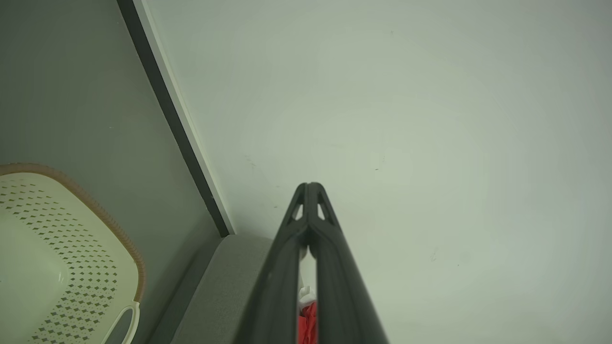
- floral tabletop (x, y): Can't see any floral tabletop.
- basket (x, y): (58, 258)
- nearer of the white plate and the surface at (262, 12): Not in this picture.
